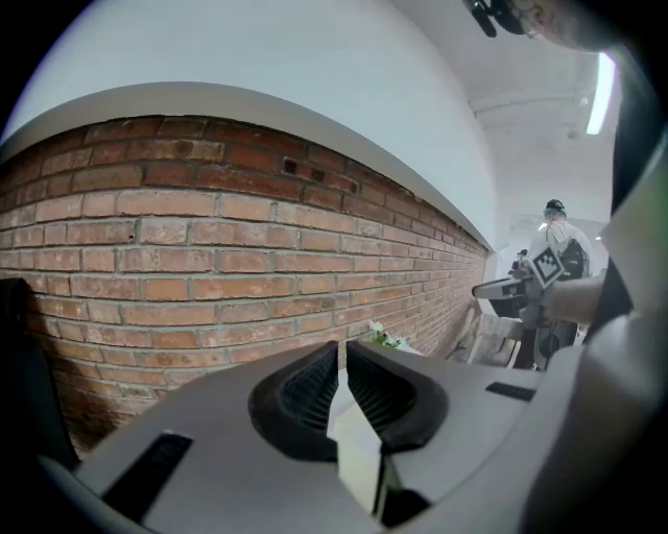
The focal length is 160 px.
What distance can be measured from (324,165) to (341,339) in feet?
1.785

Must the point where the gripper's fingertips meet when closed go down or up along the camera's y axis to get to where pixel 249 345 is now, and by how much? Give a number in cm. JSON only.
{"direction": "down", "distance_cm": 14.9}

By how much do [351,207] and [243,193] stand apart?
0.293m

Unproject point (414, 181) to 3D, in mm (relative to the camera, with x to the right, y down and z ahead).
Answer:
(253, -276, 445)

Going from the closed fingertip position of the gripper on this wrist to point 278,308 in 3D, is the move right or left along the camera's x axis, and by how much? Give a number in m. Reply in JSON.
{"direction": "left", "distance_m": 0.157}

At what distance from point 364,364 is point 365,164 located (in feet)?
1.535

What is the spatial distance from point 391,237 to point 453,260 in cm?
79.3

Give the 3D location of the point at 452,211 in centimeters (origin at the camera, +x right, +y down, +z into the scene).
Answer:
(56.9, -27.5, 65.2)

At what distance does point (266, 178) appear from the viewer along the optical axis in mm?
315

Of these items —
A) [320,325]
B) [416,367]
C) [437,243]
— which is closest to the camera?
[416,367]

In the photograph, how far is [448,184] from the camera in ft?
1.697

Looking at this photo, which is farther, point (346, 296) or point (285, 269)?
point (346, 296)

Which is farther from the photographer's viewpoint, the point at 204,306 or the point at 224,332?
the point at 224,332

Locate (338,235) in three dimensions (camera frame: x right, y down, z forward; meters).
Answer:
(0.005, -0.091, 0.445)

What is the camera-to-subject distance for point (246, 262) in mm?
324

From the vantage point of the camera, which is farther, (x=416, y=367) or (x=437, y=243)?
(x=437, y=243)

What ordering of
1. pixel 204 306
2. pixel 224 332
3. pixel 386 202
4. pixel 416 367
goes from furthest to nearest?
pixel 386 202 > pixel 224 332 > pixel 204 306 > pixel 416 367

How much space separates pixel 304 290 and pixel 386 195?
1.428ft

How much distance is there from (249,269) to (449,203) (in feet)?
2.514

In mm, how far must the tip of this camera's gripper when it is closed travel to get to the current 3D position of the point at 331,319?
384

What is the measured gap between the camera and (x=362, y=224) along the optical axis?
0.488 metres

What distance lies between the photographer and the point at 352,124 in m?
0.248

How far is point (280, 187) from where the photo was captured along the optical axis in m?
0.336

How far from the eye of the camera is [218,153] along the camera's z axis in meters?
0.247

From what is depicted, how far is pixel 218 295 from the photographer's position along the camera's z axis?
0.978 feet

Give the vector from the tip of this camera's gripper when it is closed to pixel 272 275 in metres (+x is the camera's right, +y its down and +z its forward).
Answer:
(-0.161, -0.032, 0.252)

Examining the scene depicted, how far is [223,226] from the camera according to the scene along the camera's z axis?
286mm
